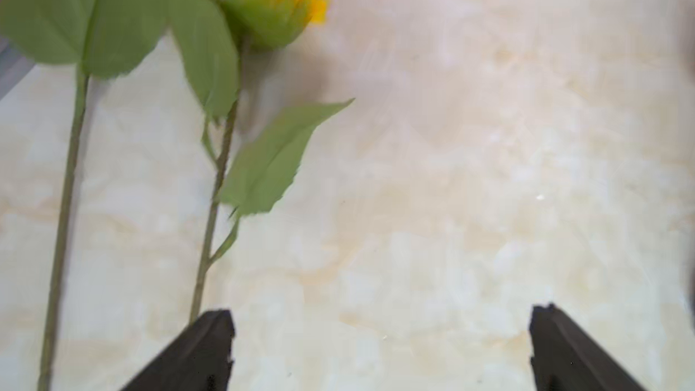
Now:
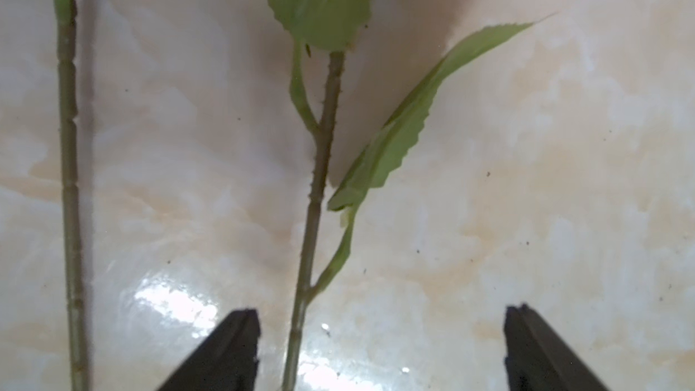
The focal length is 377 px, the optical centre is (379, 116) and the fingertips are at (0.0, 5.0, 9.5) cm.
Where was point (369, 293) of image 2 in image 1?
[260, 287]
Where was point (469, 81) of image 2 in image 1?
[326, 145]
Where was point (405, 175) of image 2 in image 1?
[285, 205]
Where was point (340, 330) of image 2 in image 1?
[240, 315]
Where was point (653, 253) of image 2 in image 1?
[472, 257]
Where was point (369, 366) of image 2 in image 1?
[260, 344]
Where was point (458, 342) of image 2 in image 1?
[328, 326]
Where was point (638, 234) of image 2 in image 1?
[458, 243]
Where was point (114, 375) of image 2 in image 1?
[74, 348]
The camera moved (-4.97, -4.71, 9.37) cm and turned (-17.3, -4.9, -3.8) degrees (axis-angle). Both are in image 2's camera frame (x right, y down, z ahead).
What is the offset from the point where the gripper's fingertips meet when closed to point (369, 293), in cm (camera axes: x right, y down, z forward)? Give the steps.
Match in image 1: (260, 287)
Lens distortion: small
With the camera's turn undone = (260, 287) rotated by (17.3, 4.9, 3.8) degrees = (296, 155)
Shift in y = 155 - 293 = -138 px
Pixels from centre = 155 - 116 = 39 px
Depth = (focal length * move down - pixels from centre * move ahead) / shift = (377 * (-4.71) - 39 * 9.37) / (-138) = (-1775.67 - 365.43) / (-138) = -2141.1 / (-138) = 15.5 cm
Right of the camera ≈ -0.4 cm
Down from the camera ≈ 6.8 cm
From the fingertips = (right, down, depth) - fingertips = (-0.4, 6.8, 15.5) - (0.0, 5.0, 9.5) = (-0.4, 1.8, 6.0) cm
Between the fingers? no
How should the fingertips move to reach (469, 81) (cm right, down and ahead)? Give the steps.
Match in image 1: (326, 145)
Lens distortion: small
With the camera's turn undone = (326, 145) rotated by (17.3, 4.9, 3.8) degrees = (360, 27)
Shift in x = 360 - 469 = -109 px
Pixels from centre = 360 - 379 = -19 px
Depth = (focal length * move right - pixels from centre * move ahead) / shift = (377 * (-4.97) - (-19) * 9.37) / (-109) = (-1873.69 - (-178.03)) / (-109) = -1695.66 / (-109) = 15.6 cm
Right of the camera = (x - centre x) * depth / focal length = (469 - 379) * 15.6 / 377 = 3.7 cm
Down from the camera = (y - centre y) * depth / focal length = (81 - 116) * 15.6 / 377 = -1.4 cm
From the fingertips = (right, down, depth) - fingertips = (3.7, -1.4, 15.6) - (0.0, 5.0, 9.5) = (3.7, -6.4, 6.1) cm
Between the fingers? no
